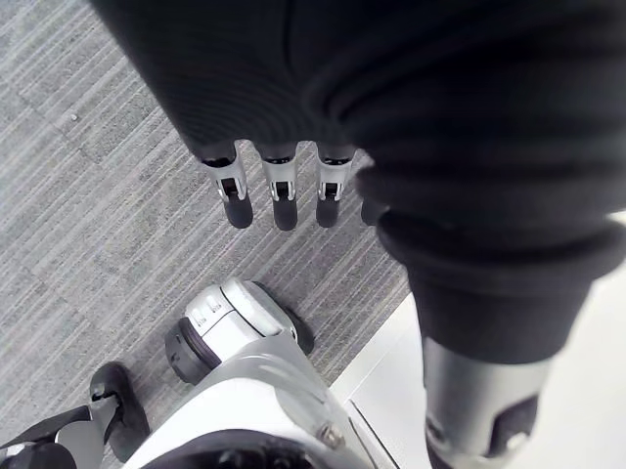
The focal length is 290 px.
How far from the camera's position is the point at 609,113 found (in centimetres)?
4.5

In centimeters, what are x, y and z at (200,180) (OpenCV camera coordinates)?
(-22.0, -11.2, 53.3)

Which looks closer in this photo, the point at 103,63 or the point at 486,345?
the point at 486,345

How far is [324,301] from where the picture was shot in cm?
56.2

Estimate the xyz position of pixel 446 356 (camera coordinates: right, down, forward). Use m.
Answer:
(0.029, 0.026, 0.069)

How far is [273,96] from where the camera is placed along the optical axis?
7.1 cm

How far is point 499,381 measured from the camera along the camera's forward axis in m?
0.068

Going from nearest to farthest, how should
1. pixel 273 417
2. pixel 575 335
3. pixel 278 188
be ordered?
1. pixel 273 417
2. pixel 278 188
3. pixel 575 335

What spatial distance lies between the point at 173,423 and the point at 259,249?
41.9 centimetres

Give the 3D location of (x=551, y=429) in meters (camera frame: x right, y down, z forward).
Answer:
(0.216, 0.177, 0.280)

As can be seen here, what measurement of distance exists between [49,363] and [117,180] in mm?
341

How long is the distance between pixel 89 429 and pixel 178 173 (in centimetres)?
40.4

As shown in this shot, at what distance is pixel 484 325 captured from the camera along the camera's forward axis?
0.204 ft

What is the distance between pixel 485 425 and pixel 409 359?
43.5 cm

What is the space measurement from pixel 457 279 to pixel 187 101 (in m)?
0.080

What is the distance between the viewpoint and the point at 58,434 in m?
0.342

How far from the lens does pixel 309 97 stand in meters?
0.067

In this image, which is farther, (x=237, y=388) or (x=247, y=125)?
(x=237, y=388)

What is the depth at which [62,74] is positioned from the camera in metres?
0.501

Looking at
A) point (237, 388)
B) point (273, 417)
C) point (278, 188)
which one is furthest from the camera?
point (278, 188)

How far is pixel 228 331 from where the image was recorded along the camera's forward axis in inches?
12.65

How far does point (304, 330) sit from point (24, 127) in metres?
0.594
